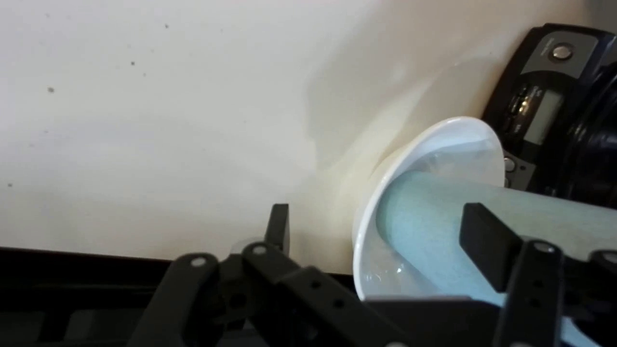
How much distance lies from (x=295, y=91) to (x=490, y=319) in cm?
12.5

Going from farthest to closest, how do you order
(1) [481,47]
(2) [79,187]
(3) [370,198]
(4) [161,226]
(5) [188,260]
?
(1) [481,47], (3) [370,198], (4) [161,226], (2) [79,187], (5) [188,260]

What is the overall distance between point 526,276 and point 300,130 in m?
0.117

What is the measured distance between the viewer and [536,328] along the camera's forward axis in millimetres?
75

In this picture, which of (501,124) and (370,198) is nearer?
(370,198)

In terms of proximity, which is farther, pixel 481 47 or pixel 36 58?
pixel 481 47

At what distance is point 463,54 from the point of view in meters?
0.232

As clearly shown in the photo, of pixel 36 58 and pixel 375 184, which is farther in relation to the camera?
pixel 375 184

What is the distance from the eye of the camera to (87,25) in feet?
0.393

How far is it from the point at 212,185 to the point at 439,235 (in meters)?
0.118

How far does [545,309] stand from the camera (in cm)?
8.3

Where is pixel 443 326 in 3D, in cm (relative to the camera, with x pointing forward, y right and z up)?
(8.6, 3.3, -3.7)

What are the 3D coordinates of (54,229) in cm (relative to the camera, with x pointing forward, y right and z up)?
(13.3, -9.6, -2.0)

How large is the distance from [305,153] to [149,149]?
0.076 meters

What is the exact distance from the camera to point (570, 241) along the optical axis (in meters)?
0.142

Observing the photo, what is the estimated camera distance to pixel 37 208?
0.128 metres

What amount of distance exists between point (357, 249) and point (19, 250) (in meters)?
0.142

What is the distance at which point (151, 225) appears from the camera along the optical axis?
0.153 metres

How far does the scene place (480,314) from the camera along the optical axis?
9.0 centimetres

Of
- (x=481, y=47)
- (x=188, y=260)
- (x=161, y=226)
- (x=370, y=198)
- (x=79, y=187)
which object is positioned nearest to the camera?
(x=188, y=260)

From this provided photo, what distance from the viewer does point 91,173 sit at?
5.28 inches

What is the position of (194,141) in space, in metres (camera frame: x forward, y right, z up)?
(0.152, -0.050, 0.014)

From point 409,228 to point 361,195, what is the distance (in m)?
0.035
